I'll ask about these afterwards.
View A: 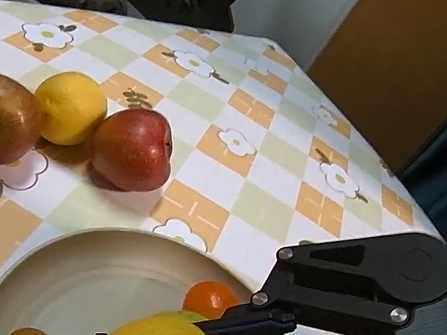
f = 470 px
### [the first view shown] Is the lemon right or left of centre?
Left

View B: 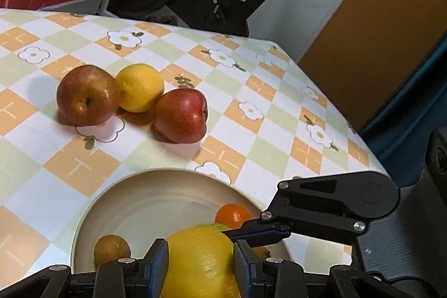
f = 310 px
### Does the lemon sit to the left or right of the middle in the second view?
Left

